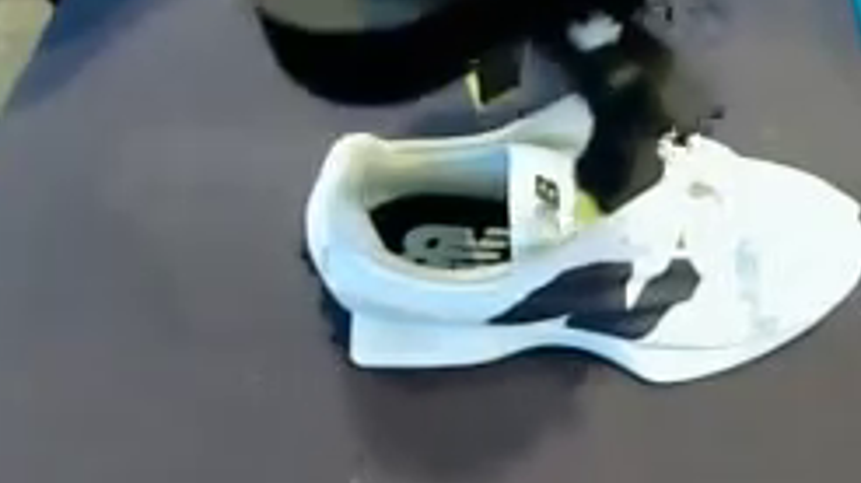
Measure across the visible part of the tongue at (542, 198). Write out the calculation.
Physical size ≈ 4.4 cm
Edges: (542, 148), (542, 250)
Size in the image = 250 - 148 = 102 px
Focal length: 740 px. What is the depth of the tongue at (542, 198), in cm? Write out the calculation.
Depth = focal length * physical size / size in the image = 740 * 4.4 / 102 = 31.9 cm
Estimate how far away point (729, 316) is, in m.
0.355
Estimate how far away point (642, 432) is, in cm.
37.1
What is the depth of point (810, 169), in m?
0.445
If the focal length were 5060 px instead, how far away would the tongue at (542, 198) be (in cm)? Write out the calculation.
Depth = focal length * physical size / size in the image = 5060 * 4.4 / 102 = 218.3 cm
